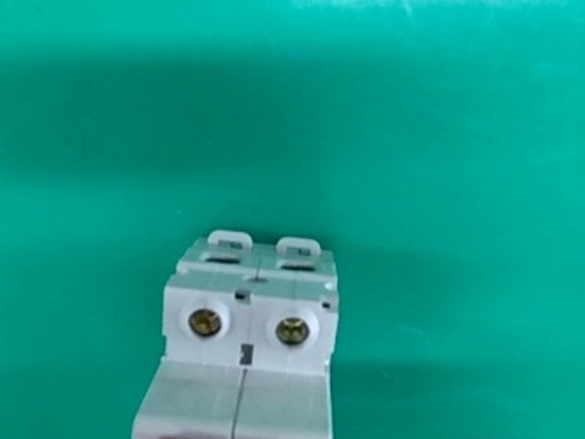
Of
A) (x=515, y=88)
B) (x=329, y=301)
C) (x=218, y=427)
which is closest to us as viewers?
(x=218, y=427)

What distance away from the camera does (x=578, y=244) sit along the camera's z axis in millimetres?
175

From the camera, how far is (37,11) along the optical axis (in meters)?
0.164

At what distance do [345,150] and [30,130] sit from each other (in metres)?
0.079

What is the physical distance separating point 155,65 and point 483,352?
0.374ft

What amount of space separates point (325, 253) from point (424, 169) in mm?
33

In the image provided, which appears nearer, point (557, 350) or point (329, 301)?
point (329, 301)

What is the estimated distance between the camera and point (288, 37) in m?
0.163

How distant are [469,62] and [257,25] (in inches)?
2.05

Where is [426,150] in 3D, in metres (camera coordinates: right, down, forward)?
(0.033, -0.017, 0.170)

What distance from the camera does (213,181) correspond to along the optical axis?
17.4 cm

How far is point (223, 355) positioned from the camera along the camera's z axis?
14.0 cm

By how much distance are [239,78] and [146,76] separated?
23 millimetres

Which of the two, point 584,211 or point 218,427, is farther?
point 584,211

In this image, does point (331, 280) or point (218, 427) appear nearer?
point (218, 427)

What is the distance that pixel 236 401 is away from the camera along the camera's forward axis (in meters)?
0.129

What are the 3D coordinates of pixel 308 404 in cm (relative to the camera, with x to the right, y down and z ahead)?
(0.3, 3.5, 13.0)

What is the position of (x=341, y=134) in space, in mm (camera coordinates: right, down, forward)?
(12, -21, 169)

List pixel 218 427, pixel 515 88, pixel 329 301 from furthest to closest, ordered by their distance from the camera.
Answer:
pixel 515 88 > pixel 329 301 > pixel 218 427

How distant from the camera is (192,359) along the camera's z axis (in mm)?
140

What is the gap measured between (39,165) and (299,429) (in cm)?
9.8

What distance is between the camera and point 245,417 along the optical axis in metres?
0.124

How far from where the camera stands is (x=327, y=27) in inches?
6.40
